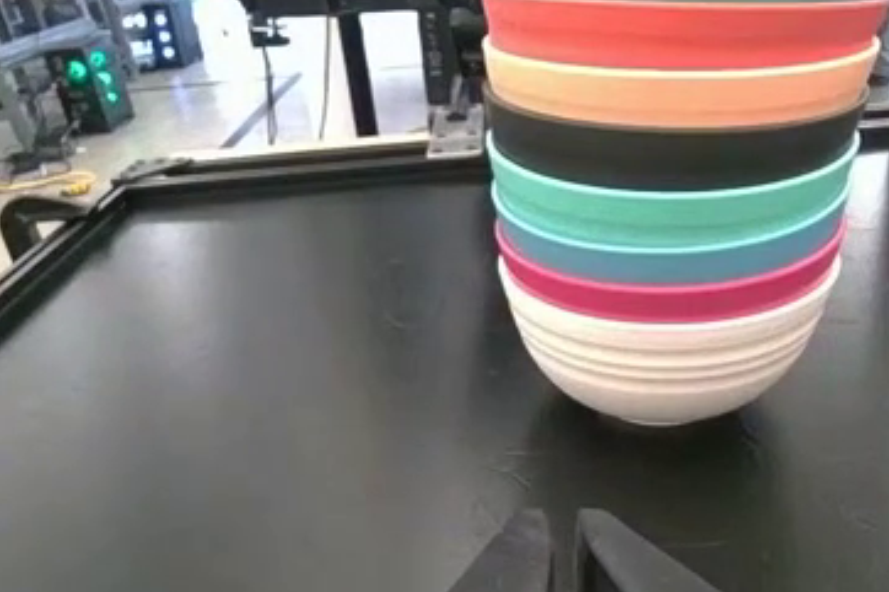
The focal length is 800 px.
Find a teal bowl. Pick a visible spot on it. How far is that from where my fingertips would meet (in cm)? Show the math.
Where the fingertips would meet: at (564, 552), depth ≈ 11.0 cm
Teal bowl: at (627, 219), depth ≈ 28.4 cm
Forward = object depth - fingertip depth = 28.4 - 11.0 = 17.4 cm
Right of the fingertips ≈ 3.9 cm
Down from the fingertips ≈ -8.8 cm
Straight-line distance = √(forward² + right² + down²) = √(17.4² + 3.9² + (-8.8)²) = 19.9 cm
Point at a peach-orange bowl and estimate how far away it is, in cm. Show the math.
Location: (622, 97)
Edge pixels: (492, 83), (865, 83)
Span in the image = 865 - 492 = 373 px
True span ≈ 13.1 cm
Distance from the camera = focal length × true span / span in the image = 800 × 13.1 / 373 = 28.1 cm
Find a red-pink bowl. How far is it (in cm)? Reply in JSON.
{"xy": [733, 298], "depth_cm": 30.0}
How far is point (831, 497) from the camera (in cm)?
32.5
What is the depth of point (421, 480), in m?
0.359
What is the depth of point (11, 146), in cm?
455.0
